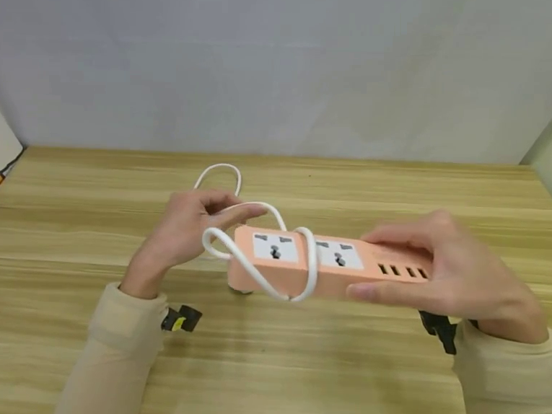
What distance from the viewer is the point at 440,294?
26.9 centimetres

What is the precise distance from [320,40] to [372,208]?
31.8 centimetres

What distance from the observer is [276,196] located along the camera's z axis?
2.200 feet

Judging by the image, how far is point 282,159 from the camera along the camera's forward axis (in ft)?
2.481

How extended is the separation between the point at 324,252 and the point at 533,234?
504 millimetres

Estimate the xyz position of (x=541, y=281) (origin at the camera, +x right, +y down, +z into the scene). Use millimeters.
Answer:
(381, 120, 589)

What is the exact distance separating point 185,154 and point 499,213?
0.577 metres

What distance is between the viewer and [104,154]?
72.1 cm

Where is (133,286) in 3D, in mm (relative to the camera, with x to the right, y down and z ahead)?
(-138, 85, 343)

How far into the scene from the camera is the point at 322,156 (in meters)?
0.762

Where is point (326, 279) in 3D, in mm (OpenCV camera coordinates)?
(35, 58, 272)

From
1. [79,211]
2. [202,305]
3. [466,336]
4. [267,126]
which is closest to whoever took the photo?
[466,336]

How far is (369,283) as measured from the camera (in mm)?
273

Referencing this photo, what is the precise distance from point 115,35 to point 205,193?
0.420m

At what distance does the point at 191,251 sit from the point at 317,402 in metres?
0.261

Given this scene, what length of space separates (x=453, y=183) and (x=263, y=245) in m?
0.536

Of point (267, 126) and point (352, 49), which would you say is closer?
point (352, 49)

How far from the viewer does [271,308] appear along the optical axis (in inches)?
20.66

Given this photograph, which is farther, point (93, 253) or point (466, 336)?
point (93, 253)

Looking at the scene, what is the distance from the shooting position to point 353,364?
1.594 feet

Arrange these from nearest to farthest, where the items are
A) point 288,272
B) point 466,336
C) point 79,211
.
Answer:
point 288,272 → point 466,336 → point 79,211

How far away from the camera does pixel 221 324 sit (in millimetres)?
498

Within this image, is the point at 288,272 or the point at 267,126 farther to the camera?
the point at 267,126
